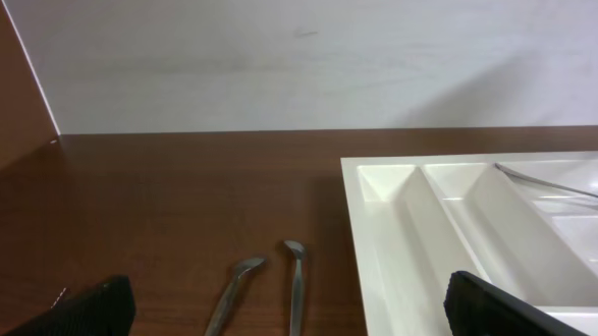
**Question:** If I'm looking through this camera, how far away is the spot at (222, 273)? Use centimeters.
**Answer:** About 32.6cm.

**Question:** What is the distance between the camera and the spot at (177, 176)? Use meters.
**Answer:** About 0.501m.

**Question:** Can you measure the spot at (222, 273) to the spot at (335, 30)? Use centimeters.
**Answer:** About 42.4cm.

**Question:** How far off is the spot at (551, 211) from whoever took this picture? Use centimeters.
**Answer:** About 38.2cm.

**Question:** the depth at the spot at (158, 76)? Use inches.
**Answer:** About 23.9in.

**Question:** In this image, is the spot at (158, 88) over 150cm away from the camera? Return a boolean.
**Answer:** False

